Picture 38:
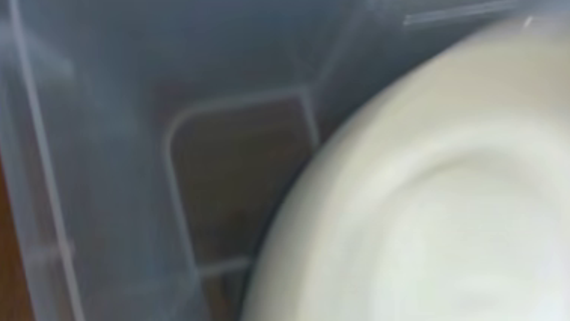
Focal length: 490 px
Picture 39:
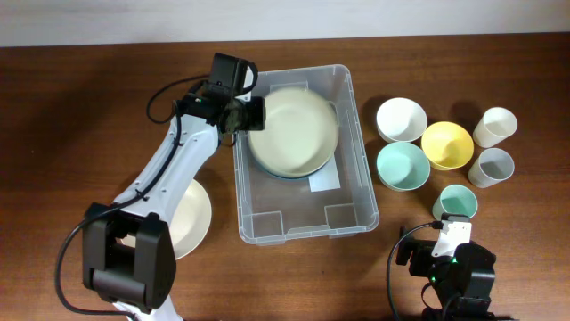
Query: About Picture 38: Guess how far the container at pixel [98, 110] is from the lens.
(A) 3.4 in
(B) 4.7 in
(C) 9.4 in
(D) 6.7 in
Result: C
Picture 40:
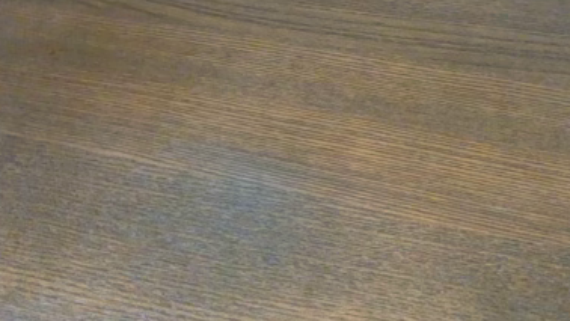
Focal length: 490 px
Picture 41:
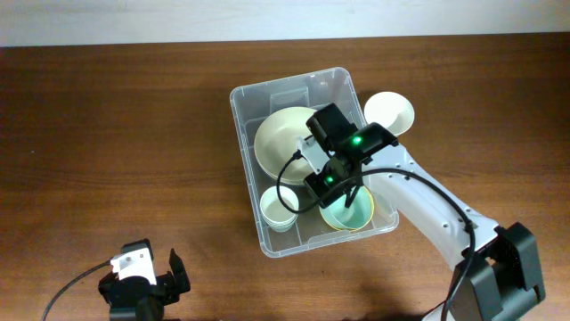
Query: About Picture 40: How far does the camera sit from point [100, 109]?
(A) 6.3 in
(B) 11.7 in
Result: B
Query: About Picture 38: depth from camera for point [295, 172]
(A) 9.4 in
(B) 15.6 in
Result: A
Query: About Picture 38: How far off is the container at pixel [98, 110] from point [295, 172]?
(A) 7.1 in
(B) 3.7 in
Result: B
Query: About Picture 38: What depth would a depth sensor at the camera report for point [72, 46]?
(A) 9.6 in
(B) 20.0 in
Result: A
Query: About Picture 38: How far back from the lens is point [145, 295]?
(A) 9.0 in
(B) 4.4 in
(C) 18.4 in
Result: A
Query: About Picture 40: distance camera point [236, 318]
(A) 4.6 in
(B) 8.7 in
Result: B
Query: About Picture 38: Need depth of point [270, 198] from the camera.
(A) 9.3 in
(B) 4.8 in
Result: A
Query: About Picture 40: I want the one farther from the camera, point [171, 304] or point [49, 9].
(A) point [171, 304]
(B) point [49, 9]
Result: B
